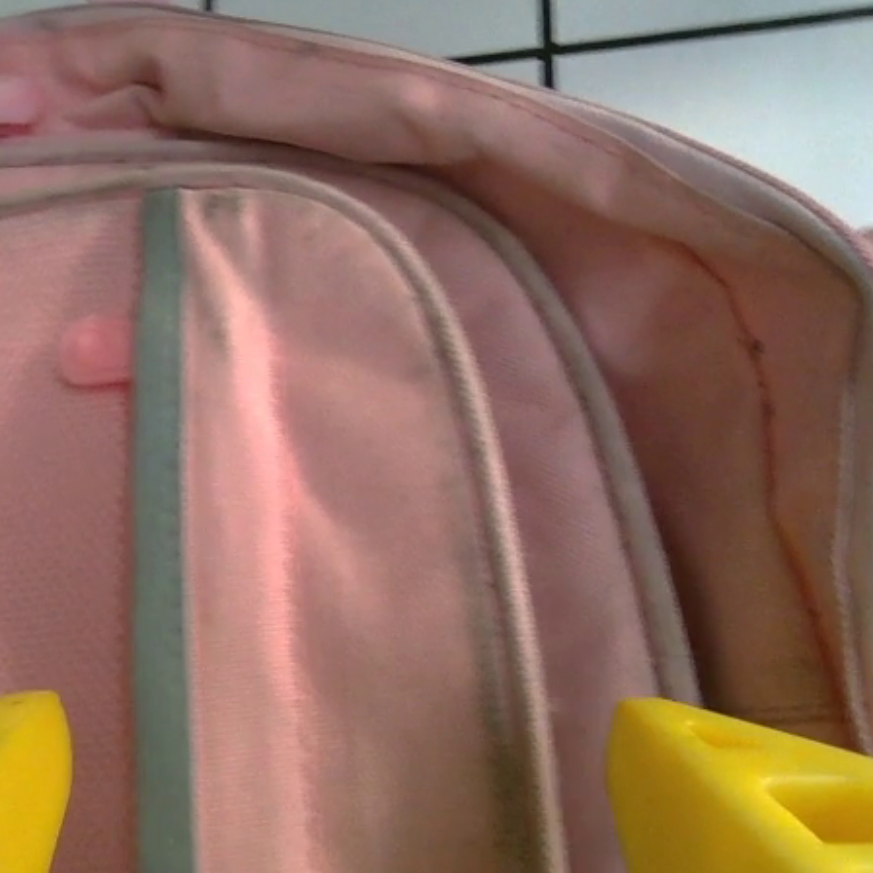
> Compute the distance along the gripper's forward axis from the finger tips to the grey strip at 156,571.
3.7 cm
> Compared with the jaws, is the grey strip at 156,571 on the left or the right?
Left
